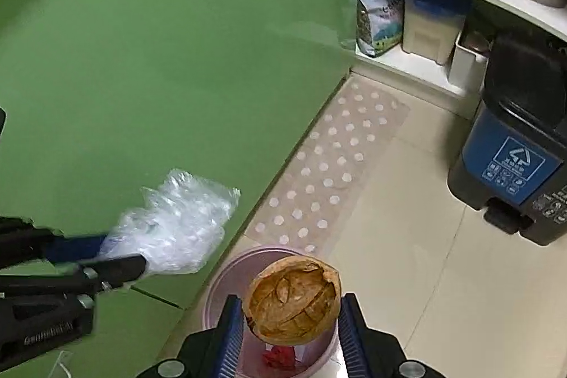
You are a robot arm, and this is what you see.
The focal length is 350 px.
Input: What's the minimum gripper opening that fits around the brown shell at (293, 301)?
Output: 1.3in
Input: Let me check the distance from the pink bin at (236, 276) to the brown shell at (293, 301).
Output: 17.3in
